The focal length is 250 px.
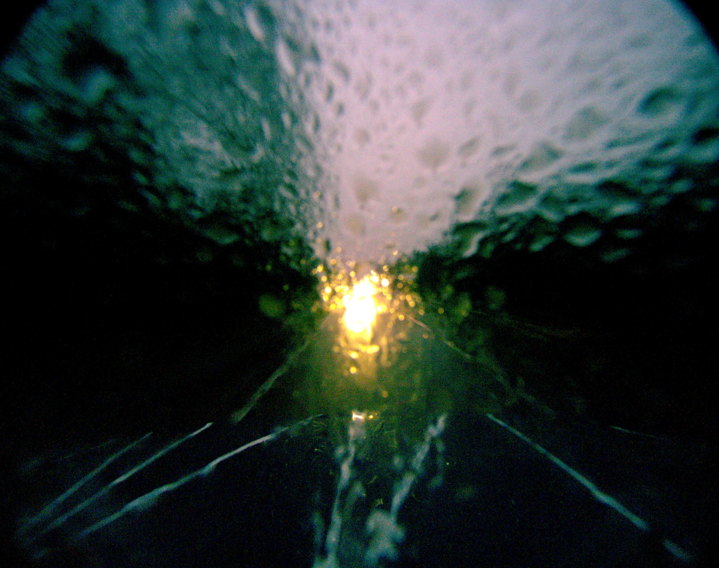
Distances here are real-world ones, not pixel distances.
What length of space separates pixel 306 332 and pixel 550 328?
8.52 metres

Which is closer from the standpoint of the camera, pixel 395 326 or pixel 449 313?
pixel 395 326

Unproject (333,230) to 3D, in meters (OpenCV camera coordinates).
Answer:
(-2.12, -4.45, 19.85)

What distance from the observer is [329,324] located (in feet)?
35.4

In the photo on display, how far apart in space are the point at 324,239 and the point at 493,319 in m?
12.6

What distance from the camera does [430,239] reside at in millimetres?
51540

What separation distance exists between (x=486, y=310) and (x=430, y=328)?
7143 mm

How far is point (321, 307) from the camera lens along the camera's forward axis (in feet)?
63.0

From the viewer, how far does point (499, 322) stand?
9.84 meters

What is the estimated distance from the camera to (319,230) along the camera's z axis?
59.8 ft

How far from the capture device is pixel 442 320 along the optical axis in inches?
420

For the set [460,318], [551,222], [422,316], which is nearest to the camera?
[460,318]

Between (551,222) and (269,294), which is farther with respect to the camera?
(551,222)

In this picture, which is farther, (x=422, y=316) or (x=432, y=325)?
(x=422, y=316)

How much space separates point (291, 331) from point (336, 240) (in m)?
12.0

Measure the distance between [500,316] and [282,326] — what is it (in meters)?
9.81

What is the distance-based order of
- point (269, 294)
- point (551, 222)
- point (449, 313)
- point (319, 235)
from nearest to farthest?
1. point (449, 313)
2. point (319, 235)
3. point (269, 294)
4. point (551, 222)

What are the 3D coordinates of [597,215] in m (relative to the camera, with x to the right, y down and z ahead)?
(21.33, -6.44, 22.73)

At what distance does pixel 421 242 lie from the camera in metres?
51.3

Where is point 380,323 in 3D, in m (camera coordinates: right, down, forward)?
(0.82, 1.53, 10.60)

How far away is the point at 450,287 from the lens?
1340 inches

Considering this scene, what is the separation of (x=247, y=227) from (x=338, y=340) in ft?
48.8

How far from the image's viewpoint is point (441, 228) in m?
47.8
